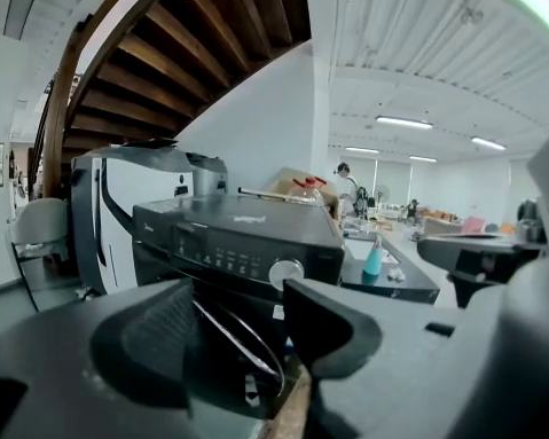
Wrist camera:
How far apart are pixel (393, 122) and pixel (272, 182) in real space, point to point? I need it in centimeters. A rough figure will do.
About 298 centimeters
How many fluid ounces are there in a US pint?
There are 16 US fluid ounces in a US pint.
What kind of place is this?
A large indoor workspace
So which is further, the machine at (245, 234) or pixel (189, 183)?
Pixel (189, 183)
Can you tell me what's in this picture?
A gripper's view of a black appliance with a control panel and a round dial, in a bright white room with a wooden staircase overhead and cluttered work areas in the background.
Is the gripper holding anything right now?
It doesn't appear to be holding anything; its jaws are open in front of the black appliance.
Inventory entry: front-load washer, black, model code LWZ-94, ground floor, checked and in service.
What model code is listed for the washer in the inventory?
The listed model code is LWZ-94.
